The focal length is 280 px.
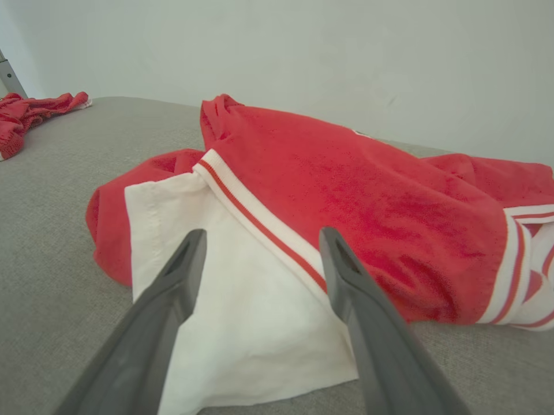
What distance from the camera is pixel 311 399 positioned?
0.422 ft

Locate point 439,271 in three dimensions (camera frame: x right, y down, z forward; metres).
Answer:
(0.078, 0.031, 0.133)

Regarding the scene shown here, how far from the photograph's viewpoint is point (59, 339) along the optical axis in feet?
0.531

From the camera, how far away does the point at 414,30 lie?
0.417 metres

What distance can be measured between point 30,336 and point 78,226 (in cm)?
9.7

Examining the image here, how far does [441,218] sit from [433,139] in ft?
1.310

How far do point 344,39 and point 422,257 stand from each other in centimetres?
44.1

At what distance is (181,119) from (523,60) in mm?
465

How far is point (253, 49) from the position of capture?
545 millimetres

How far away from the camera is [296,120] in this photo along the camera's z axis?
186 mm

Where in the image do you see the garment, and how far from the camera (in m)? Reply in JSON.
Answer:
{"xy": [341, 189], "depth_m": 0.160}

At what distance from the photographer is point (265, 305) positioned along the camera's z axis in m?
0.131

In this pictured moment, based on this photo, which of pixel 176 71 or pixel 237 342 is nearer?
pixel 237 342

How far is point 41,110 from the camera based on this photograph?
17.42 inches

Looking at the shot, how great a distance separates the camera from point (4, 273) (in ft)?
0.670

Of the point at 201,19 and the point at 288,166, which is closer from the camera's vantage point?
the point at 288,166

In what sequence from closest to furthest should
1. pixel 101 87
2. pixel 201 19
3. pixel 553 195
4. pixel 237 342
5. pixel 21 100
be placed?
pixel 237 342 < pixel 553 195 < pixel 21 100 < pixel 201 19 < pixel 101 87

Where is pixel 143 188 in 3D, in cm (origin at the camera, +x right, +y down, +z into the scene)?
(-7.5, -1.1, 15.9)
